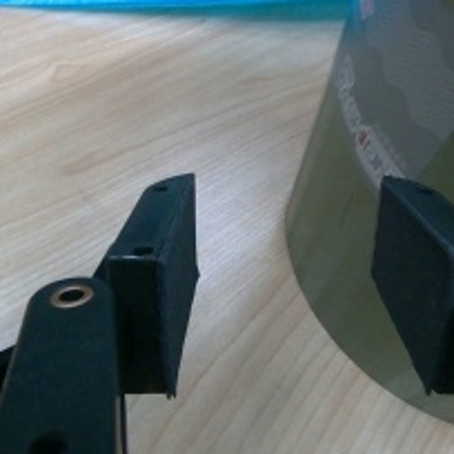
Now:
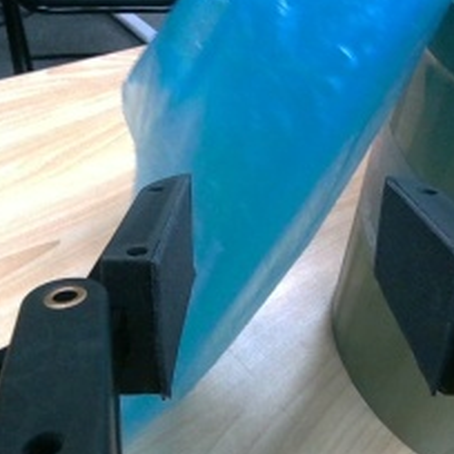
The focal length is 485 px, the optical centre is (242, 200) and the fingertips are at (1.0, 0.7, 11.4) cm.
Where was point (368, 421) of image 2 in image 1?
[332, 353]
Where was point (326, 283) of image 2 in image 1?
[282, 186]
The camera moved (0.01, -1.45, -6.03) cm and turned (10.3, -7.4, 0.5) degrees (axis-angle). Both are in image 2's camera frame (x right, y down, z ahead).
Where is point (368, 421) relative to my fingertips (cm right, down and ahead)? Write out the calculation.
Match in image 1: (332, 353)
Lens distortion: small
Corrected for the turn = (332, 353) rotated by (-10.3, 7.4, -0.5) degrees = (411, 462)
Shift in x = 411 - 368 = 43 px
Pixels from centre = 411 - 242 = 169 px
Depth = (focal length * move right - pixels from centre * move ahead) / shift = (485 * 0.01 - 169 * (-6.03)) / 43 = (4.85 - (-1019.07)) / 43 = 1023.92 / 43 = 23.8 cm
Right of the camera = (x - centre x) * depth / focal length = (368 - 242) * 23.8 / 485 = 6.2 cm
Down from the camera = (y - centre y) * depth / focal length = (421 - 200) * 23.8 / 485 = 10.8 cm
Offset = (right, down, depth) - fingertips = (6.2, 10.8, 23.8) - (1.0, 0.7, 11.4) = (5.2, 10.1, 12.4) cm
Between the fingers? no
